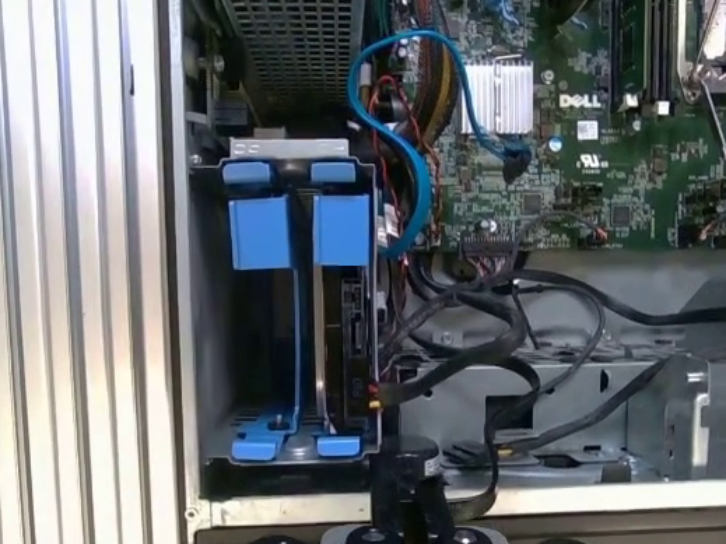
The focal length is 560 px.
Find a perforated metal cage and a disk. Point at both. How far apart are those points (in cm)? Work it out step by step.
Perforated metal cage: pixel (293, 46), depth ≈ 24.3 cm
Disk: pixel (350, 326), depth ≈ 22.1 cm
Difference across the image ≈ 12.6 cm
Depth difference = 24.3 - 22.1 = 2.2 cm
Straight-line distance = √(difference across the image² + depth difference²) = √(12.6² + 2.2²) = 12.8 cm
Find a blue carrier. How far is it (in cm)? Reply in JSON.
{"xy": [340, 231], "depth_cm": 21.1}
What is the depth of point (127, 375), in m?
0.35
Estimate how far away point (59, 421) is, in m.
0.35
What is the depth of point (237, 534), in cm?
20.3
